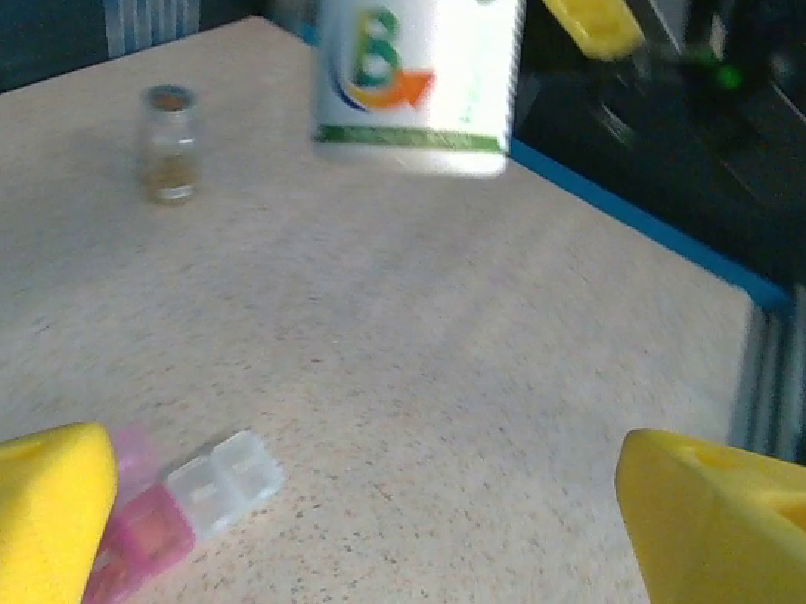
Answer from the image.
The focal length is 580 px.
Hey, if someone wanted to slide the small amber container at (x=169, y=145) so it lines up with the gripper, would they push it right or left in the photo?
right
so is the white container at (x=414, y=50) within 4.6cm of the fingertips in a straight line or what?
Nope
